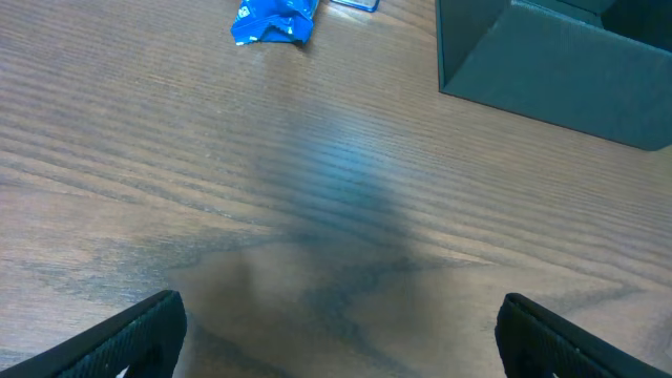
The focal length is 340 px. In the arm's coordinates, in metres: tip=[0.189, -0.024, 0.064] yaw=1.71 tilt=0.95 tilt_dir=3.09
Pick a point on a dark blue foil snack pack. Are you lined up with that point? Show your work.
Dark blue foil snack pack: pixel (271, 20)
Spot straight below the gripper: (294, 331)
Error right in the image ≈ -0.031 m
Error up in the image ≈ 0.192 m
Image right, in the arm's axes = (cos(yaw), sin(yaw)) = (cos(1.71), sin(1.71)) = (-0.139, 0.990)
Image up, in the arm's axes = (-sin(yaw), cos(yaw)) = (-0.990, -0.139)
Move = error right × image right + error up × image up = -0.031 × (-0.139, 0.990) + 0.192 × (-0.990, -0.139) = (-0.186, -0.057) m
New position = tip + move = (0.189, -0.024) + (-0.186, -0.057) = (0.003, -0.081) m
Length of the move = √((-0.186)² + (-0.057)²) = 0.195 m
Lined up (within 0.02 m)? 0.195 ≥ 0.02, so no
